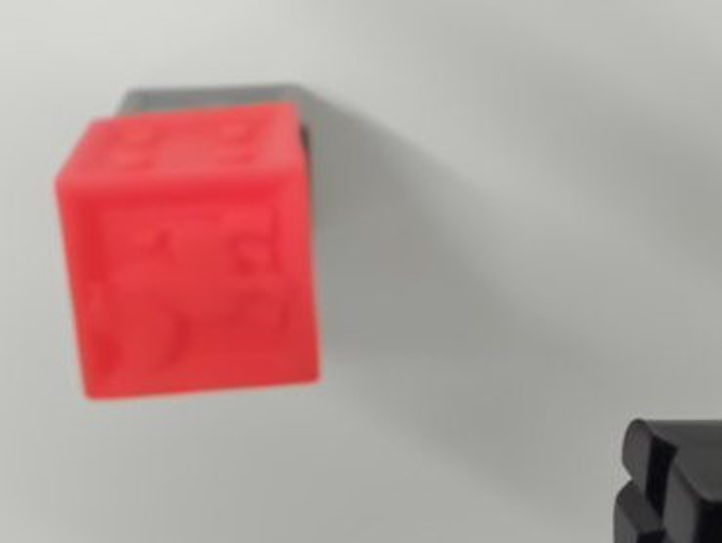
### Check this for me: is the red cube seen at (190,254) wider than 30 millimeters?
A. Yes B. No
A

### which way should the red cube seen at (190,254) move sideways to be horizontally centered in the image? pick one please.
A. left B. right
B

